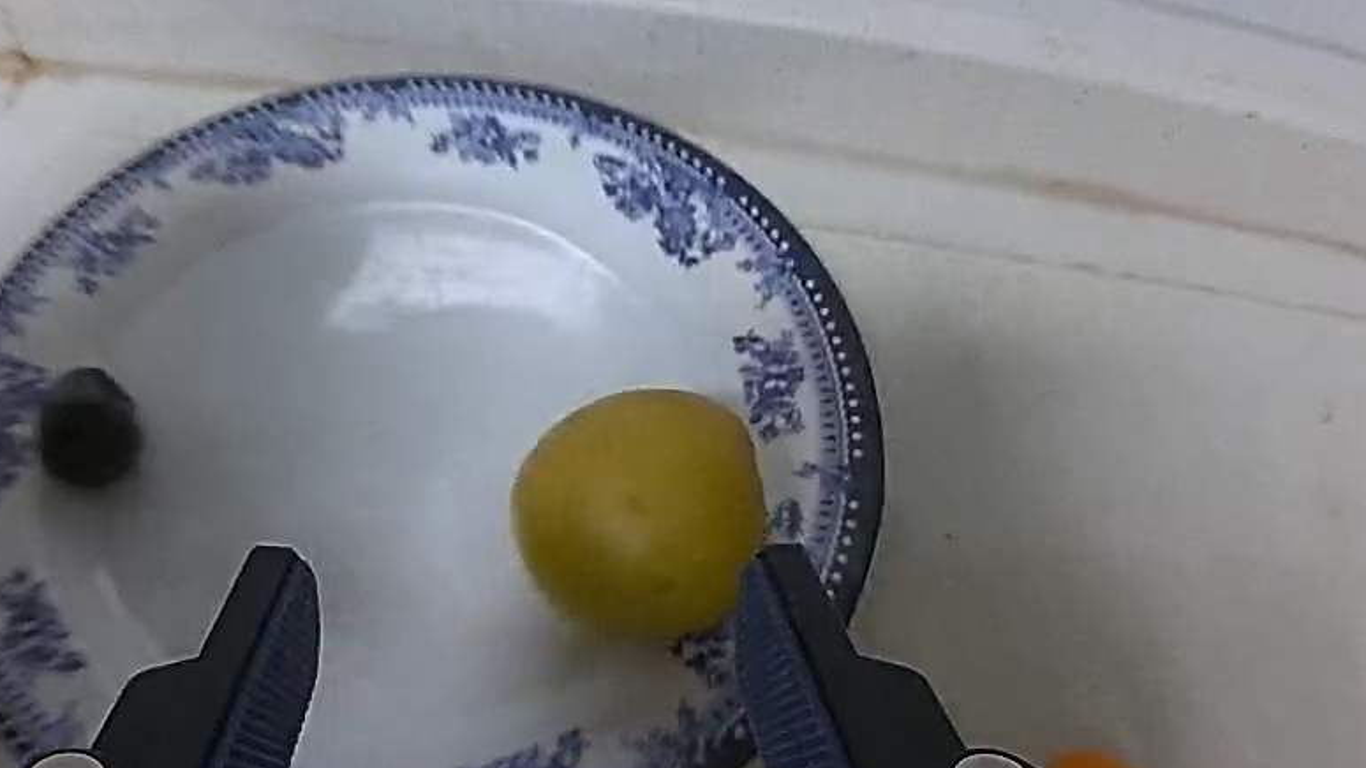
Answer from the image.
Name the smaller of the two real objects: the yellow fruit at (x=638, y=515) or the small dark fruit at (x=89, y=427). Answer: small dark fruit
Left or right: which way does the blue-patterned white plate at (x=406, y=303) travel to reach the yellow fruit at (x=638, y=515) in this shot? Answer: right
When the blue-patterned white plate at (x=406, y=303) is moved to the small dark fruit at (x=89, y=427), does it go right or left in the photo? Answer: left
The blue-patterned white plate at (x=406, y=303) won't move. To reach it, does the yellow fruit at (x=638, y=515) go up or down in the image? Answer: up
